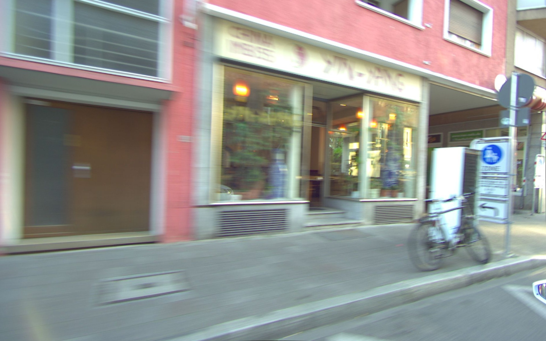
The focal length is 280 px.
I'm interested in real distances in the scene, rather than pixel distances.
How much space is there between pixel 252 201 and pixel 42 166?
339 centimetres

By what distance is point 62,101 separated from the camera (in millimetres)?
4257

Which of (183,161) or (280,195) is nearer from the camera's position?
(183,161)

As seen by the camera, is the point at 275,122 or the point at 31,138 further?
the point at 275,122

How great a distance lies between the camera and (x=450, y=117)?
14.1 metres

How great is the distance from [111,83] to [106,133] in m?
0.93

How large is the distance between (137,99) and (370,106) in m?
6.42

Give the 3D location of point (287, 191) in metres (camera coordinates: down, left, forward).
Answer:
(0.38, -0.27, 6.04)

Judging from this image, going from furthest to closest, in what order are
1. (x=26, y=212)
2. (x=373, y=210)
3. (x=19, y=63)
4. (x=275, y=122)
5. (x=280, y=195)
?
1. (x=373, y=210)
2. (x=280, y=195)
3. (x=275, y=122)
4. (x=26, y=212)
5. (x=19, y=63)

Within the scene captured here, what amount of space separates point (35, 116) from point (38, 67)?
103cm

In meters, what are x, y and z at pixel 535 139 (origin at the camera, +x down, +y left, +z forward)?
(-1.28, -10.34, 11.11)

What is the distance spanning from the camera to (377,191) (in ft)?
25.4

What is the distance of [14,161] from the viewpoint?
4.03 m

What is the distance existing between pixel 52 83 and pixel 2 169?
1307 mm

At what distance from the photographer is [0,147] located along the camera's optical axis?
12.4ft

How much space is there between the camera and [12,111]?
3957mm

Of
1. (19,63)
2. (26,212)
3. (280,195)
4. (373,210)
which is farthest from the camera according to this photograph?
(373,210)

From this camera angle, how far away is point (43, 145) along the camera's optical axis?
420cm

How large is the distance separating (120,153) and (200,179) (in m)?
1.36

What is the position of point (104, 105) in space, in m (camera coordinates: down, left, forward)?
(-1.04, 2.75, 4.52)

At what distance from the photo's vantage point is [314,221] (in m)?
6.44

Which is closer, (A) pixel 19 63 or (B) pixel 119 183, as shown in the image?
(A) pixel 19 63

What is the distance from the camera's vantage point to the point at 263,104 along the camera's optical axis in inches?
243
